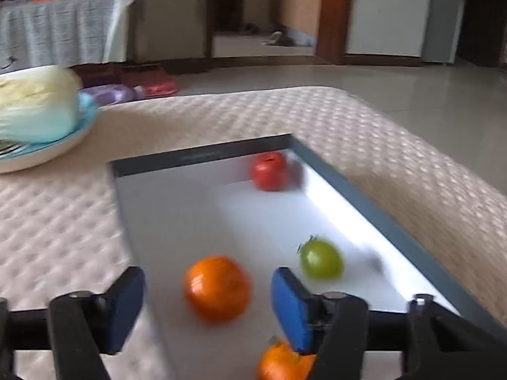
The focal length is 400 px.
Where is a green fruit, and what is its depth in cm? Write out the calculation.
Pixel: (321, 261)
Edges: (306, 272), (336, 248)
Size in the image = √((336 − 306)² + (272 − 248)²) = 38 px
Actual size ≈ 2.5 cm
Depth = focal length × actual size / size in the image = 400 × 2.5 / 38 = 26.3 cm
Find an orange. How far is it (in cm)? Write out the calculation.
Pixel: (217, 287)
Edges: (193, 265), (241, 313)
Size in the image = √((241 − 193)² + (313 − 265)²) = 68 px
Actual size ≈ 3.9 cm
Depth = focal length × actual size / size in the image = 400 × 3.9 / 68 = 22.9 cm
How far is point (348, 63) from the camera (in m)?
2.616
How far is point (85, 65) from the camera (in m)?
1.648
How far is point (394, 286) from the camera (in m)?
0.257
